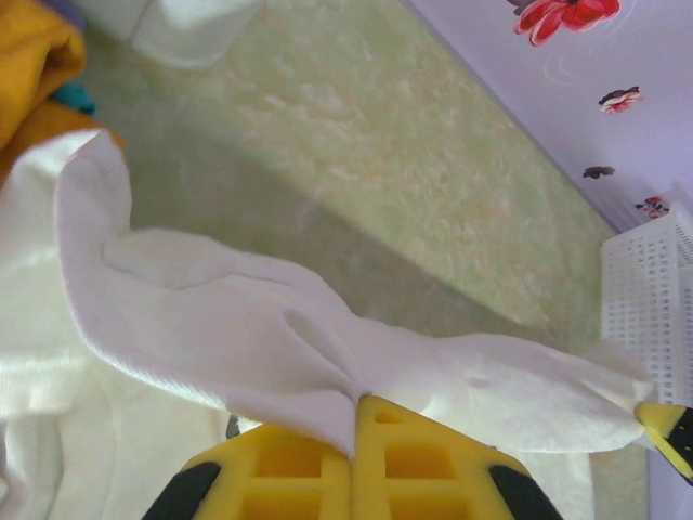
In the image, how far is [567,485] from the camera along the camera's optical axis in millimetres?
489

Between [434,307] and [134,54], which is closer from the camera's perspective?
[134,54]

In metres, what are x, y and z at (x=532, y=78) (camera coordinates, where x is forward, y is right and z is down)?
(0.503, 0.221, -0.216)

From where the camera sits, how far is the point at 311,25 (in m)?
0.335

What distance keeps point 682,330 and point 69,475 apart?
24.23 inches

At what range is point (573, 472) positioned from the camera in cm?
49.6

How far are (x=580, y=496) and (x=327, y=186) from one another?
47.6 cm

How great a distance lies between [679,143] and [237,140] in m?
0.574

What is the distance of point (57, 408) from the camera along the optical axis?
18.6 centimetres

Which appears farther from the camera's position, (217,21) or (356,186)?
(356,186)

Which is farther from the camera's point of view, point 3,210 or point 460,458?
point 3,210

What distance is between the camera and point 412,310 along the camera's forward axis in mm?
367

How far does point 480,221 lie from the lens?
452 millimetres

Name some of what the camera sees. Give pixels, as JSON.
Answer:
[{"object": "cloth", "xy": [271, 336]}]

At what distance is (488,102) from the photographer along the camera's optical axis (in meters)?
0.496

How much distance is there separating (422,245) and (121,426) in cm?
27.1

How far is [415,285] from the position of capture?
373 millimetres

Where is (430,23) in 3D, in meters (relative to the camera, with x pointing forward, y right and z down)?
(0.448, 0.089, -0.250)
